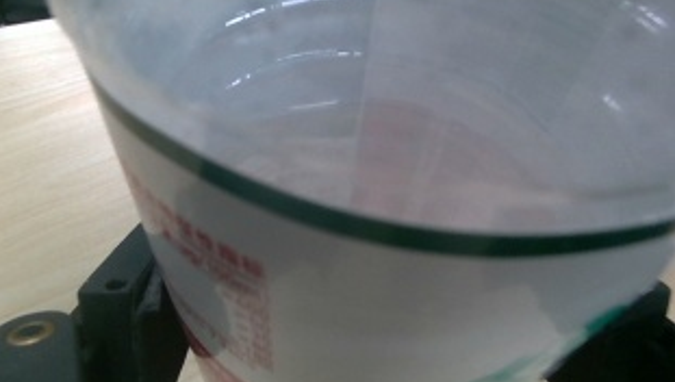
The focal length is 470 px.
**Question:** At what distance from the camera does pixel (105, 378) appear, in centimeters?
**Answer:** 6.8 centimeters

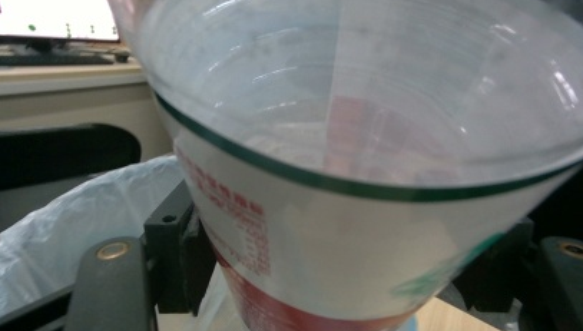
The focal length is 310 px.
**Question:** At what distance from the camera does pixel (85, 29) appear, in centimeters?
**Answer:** 146.2 centimeters

